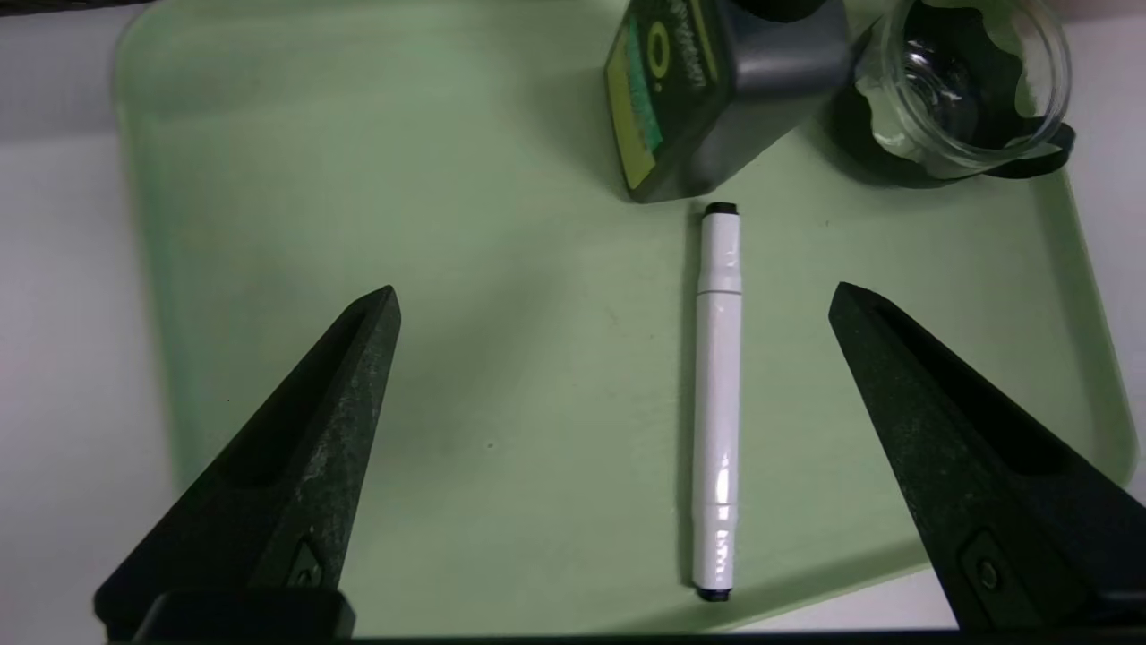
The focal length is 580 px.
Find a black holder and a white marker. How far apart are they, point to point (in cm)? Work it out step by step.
Black holder: at (971, 84), depth ≈ 24.3 cm
White marker: at (718, 404), depth ≈ 21.8 cm
Gap across the image ≈ 17.5 cm
Depth gap = 24.3 − 21.8 = 2.5 cm
Distance = √(gap across the image² + depth gap²) = √(17.5² + 2.5²) = 17.7 cm
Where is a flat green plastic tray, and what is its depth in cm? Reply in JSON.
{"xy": [357, 225], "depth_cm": 21.8}
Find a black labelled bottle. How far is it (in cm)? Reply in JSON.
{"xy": [707, 90], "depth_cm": 15.3}
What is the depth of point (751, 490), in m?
0.229
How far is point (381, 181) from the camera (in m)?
0.221
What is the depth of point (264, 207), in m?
0.214
